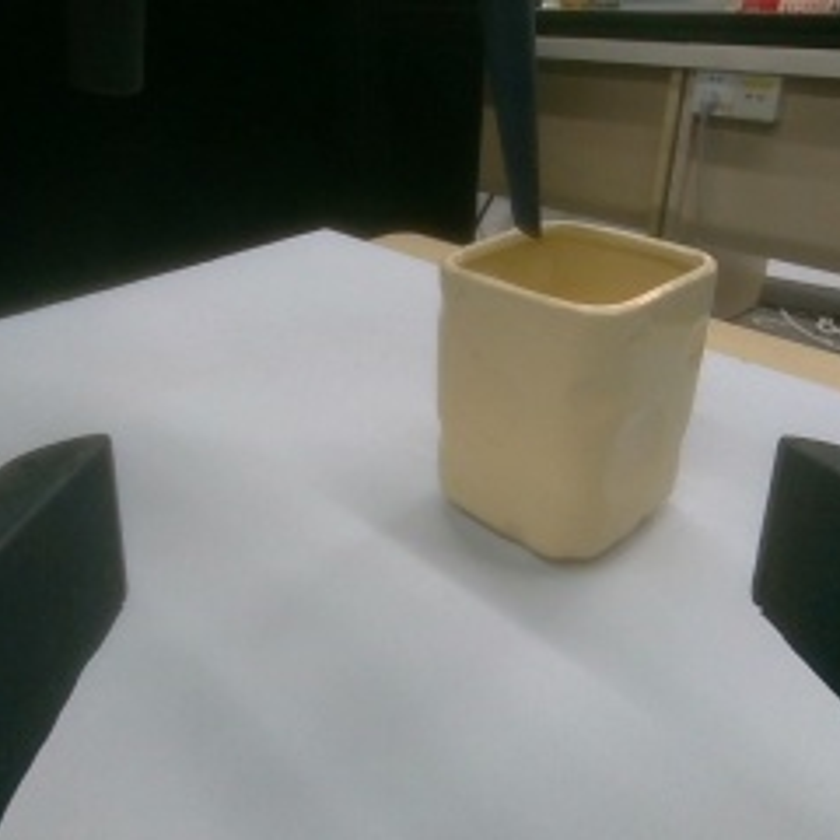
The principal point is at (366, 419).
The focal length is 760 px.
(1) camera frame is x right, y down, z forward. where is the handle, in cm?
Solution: (4.4, -9.5, 23.1)
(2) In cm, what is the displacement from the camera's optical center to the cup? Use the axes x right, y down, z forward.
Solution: (6.8, -1.2, 25.4)
